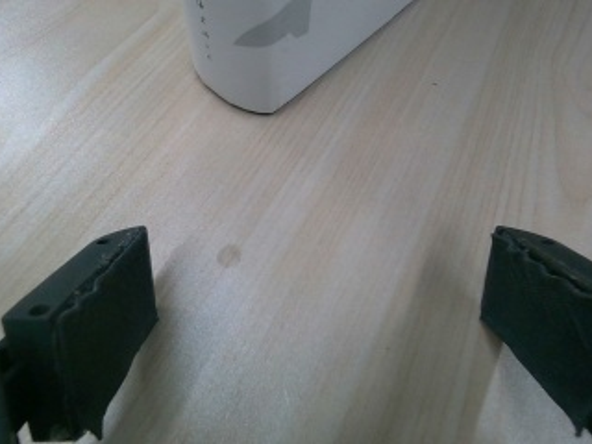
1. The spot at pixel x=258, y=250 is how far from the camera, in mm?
Roughly 108 millimetres.
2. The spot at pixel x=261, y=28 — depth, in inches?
Roughly 4.1 inches.
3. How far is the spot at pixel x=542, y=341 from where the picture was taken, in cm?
Roughly 7.2 centimetres.
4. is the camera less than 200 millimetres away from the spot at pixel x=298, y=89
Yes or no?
Yes.
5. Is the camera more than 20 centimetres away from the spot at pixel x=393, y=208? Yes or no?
No.
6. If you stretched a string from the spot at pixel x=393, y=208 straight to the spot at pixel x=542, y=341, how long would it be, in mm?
Roughly 53 millimetres.
